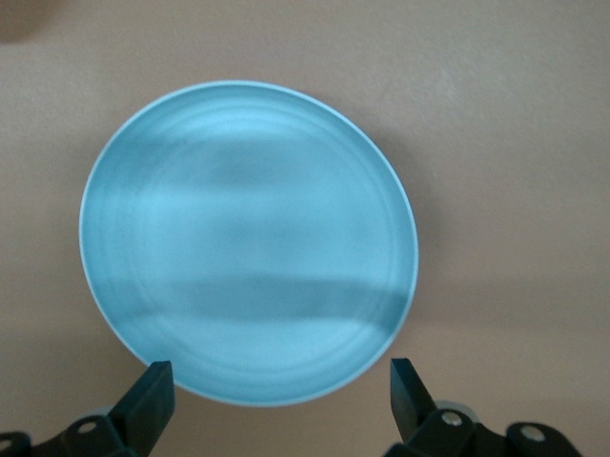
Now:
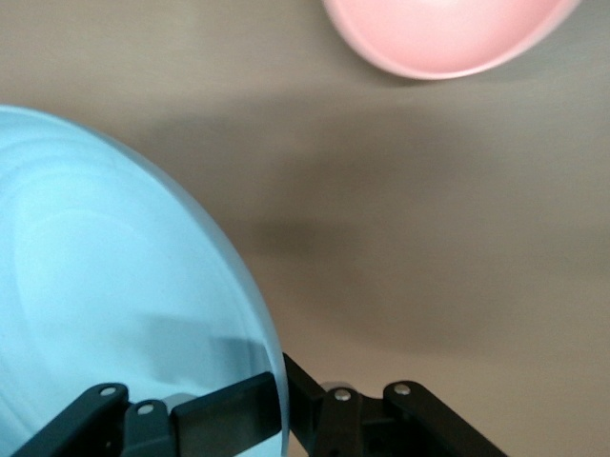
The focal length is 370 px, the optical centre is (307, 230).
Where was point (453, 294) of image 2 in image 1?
[23, 297]
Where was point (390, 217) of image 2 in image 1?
out of view
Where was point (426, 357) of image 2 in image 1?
[21, 376]
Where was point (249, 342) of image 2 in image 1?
moved
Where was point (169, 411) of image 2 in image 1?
on the gripper
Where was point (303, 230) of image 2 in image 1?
out of view
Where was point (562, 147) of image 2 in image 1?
[71, 123]
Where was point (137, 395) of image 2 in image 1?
out of view
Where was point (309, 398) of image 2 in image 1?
on the gripper
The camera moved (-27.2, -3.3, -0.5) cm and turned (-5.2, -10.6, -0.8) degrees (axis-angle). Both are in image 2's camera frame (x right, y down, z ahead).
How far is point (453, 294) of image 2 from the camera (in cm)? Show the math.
Same point in image 1: (23, 297)
Lens distortion: small
With the camera's turn undone = (23, 297) rotated by (5.2, 10.6, 0.8) degrees = (121, 254)
Disparity in x = 121 − 453 = -332 px
Pixels from centre = 121 − 307 = -186 px
Depth = (focal length × move right − pixels from centre × move ahead) ÷ disparity = (370 × (-27.2) − (-186) × (-0.5)) ÷ (-332) = (-10064 − 93) ÷ (-332) = -10157 ÷ (-332) = 30.6 cm
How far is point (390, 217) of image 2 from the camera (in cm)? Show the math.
Same point in image 1: out of view, so can't triangulate
Depth ≈ 29.5 cm
